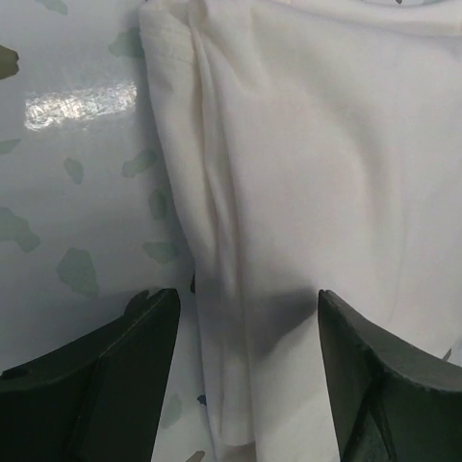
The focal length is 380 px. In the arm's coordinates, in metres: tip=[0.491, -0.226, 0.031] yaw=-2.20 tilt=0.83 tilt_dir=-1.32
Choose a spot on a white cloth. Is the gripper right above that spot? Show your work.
White cloth: at (351, 141)
Going straight down, the gripper lands at: (246, 296)
Error right in the image ≈ 0.052 m
Error up in the image ≈ 0.060 m
Image right, in the arm's axes = (cos(yaw), sin(yaw)) = (cos(-2.20), sin(-2.20)) = (-0.589, -0.808)
Image up, in the arm's axes = (-sin(yaw), cos(yaw)) = (0.808, -0.589)
Move = error right · image right + error up · image up = 0.052 · (-0.589, -0.808) + 0.060 · (0.808, -0.589) = (0.018, -0.077) m
Target = tip + move = (0.491, -0.226) + (0.018, -0.077) = (0.509, -0.303) m
Distance to move = √(0.018² + (-0.077)²) = 0.079 m
Lined up (within 0.02 m)? 0.079 ≥ 0.02, so no
